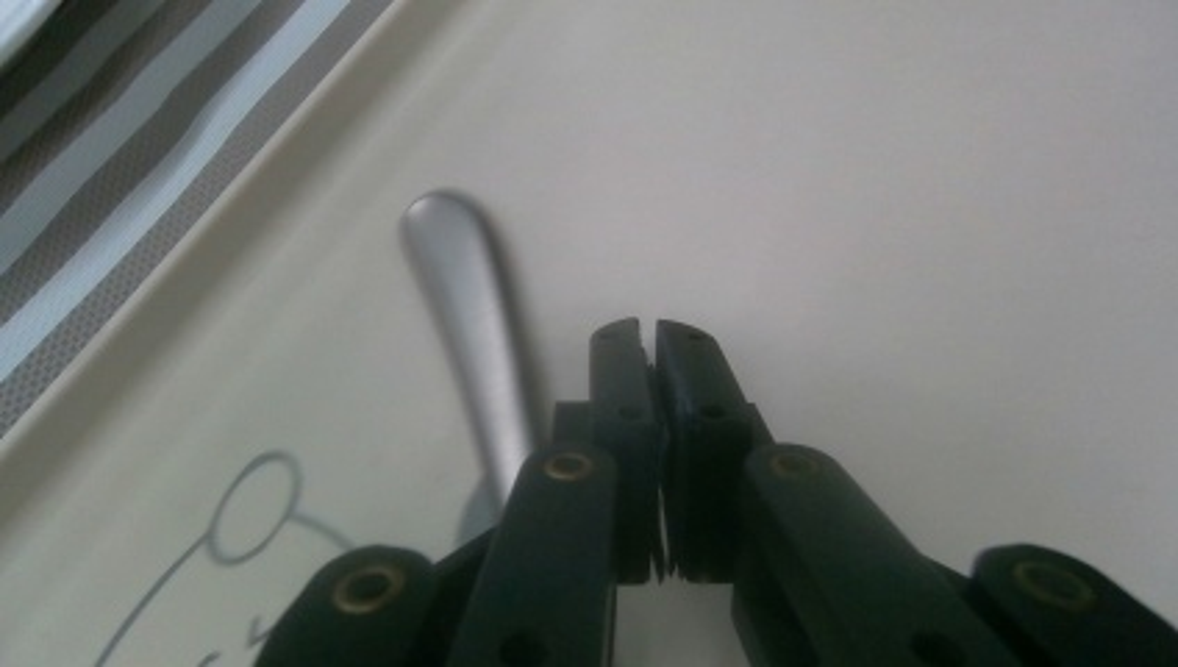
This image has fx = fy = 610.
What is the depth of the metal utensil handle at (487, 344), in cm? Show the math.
True span: about 1.4 cm
Endpoints: (447, 358), (513, 336)
Apparent span = sqrt((513 - 447)^2 + (358 - 336)^2) = 70 px
Depth = focal length * true span / apparent span = 610 * 1.4 / 70 = 12.2 cm
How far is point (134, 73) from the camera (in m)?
0.149
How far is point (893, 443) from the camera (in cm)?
11.3
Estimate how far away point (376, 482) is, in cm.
11.6
